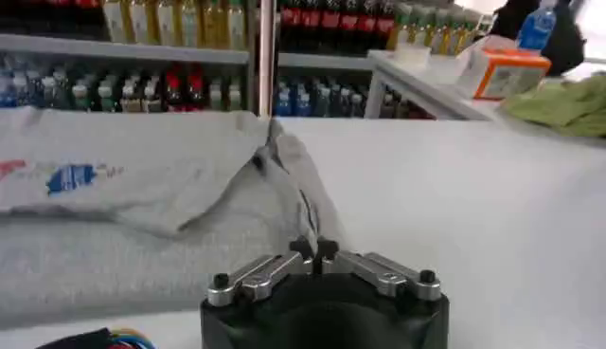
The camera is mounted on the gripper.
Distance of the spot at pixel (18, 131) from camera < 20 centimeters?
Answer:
no
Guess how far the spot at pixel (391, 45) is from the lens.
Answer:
119.8 centimeters or so.
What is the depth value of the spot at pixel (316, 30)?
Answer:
Looks like 111.5 centimeters.
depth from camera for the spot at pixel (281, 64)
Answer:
I'd estimate 110.3 centimeters.
